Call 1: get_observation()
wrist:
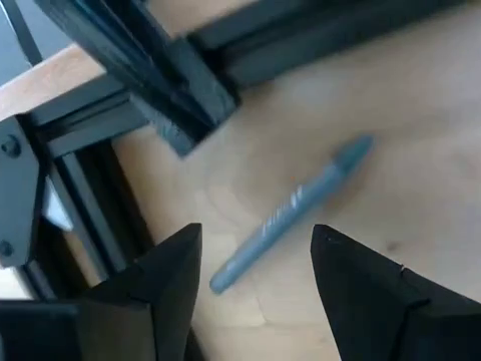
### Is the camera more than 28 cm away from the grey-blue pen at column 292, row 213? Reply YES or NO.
NO

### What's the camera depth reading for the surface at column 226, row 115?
Roughly 8.9 cm.

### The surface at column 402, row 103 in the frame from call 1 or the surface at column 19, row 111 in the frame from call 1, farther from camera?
I think the surface at column 19, row 111 in the frame from call 1.

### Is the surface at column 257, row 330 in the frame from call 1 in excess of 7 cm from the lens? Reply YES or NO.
YES

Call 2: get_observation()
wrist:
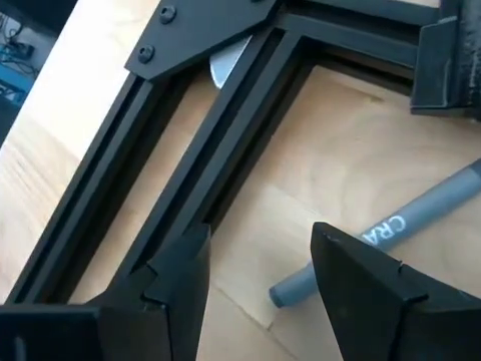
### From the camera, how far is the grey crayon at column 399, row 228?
It's 10.5 cm away.

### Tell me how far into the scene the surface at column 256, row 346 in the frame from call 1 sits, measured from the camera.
Estimated at 15.2 cm.

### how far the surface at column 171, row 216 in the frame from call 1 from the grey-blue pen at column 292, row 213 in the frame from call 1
Looks like 5.3 cm.

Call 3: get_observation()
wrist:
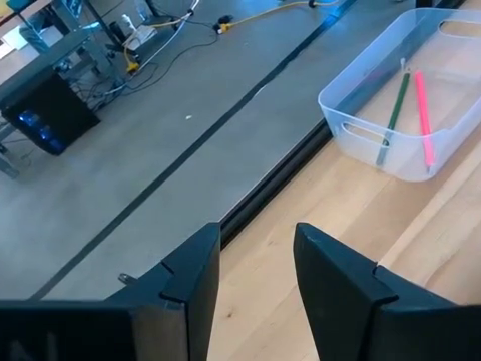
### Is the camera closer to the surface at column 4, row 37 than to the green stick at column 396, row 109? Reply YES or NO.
NO

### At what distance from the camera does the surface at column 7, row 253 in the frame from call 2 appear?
Somewhere near 20.2 cm.

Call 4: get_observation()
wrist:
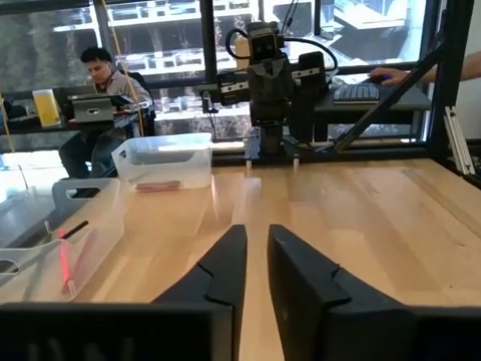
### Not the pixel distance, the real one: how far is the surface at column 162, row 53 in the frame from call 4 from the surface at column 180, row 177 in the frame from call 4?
About 275.3 cm.

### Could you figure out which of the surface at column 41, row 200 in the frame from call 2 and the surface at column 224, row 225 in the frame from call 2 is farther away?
It's the surface at column 41, row 200 in the frame from call 2.

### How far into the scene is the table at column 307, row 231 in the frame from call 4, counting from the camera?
I'd say 47.9 cm.

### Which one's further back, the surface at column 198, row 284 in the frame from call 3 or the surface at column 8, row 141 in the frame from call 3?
The surface at column 8, row 141 in the frame from call 3 is farther.

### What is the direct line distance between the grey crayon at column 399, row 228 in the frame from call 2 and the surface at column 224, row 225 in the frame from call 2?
Close to 6.6 cm.

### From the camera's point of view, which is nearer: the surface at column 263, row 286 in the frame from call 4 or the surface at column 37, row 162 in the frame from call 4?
That would be the surface at column 263, row 286 in the frame from call 4.

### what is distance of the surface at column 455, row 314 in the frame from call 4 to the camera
The camera is 3.5 cm from the surface at column 455, row 314 in the frame from call 4.

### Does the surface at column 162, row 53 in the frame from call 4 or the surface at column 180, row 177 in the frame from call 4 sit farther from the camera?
It's the surface at column 162, row 53 in the frame from call 4.

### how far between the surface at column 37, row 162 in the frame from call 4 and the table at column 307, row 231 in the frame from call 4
Best guess: 350.2 cm.

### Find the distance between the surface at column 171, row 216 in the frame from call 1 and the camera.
Around 14.0 cm.

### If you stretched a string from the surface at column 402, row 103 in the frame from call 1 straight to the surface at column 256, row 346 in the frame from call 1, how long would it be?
Approximately 12.2 cm.

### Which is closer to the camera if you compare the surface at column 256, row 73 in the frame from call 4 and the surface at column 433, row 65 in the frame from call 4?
the surface at column 256, row 73 in the frame from call 4

